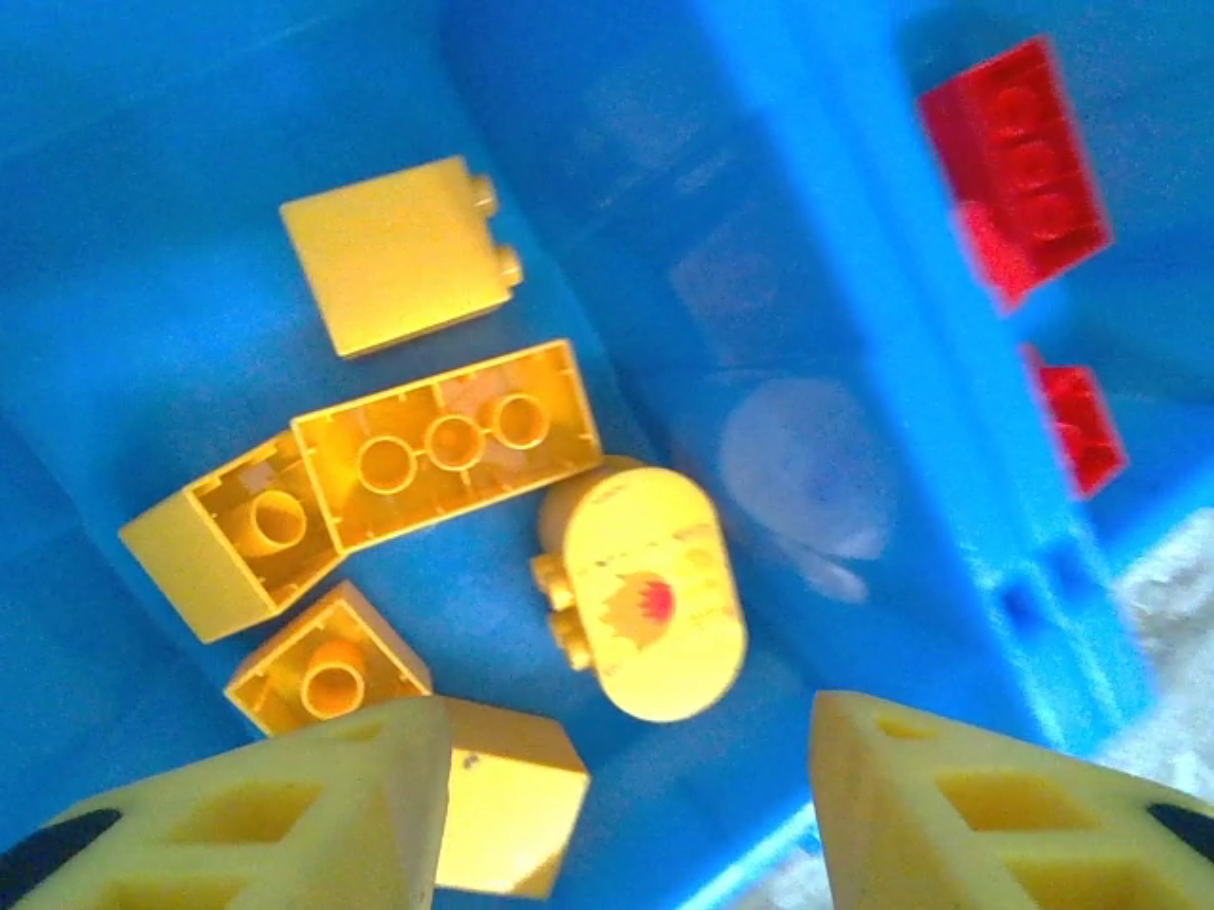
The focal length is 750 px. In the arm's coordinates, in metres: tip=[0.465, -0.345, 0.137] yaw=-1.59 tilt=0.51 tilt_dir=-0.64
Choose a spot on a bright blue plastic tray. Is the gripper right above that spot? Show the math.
Bright blue plastic tray: pixel (835, 247)
Spot straight below the gripper: (498, 575)
Offset right in the image ≈ 0.029 m
Offset up in the image ≈ 0.063 m
Image right, in the arm's axes = (cos(yaw), sin(yaw)) = (cos(-1.59), sin(-1.59)) = (-0.019, -1.000)
Image up, in the arm's axes = (-sin(yaw), cos(yaw)) = (1.000, -0.019)
Move = offset right × image right + offset up × image up = 0.029 × (-0.019, -1.000) + 0.063 × (1.000, -0.019) = (0.062, -0.030) m
Target = tip + move = (0.465, -0.345) + (0.062, -0.030) = (0.527, -0.375) m
Distance to move = √(0.062² + (-0.030)²) = 0.069 m
Lined up (within 0.02 m)? 0.069 ≥ 0.02, so no
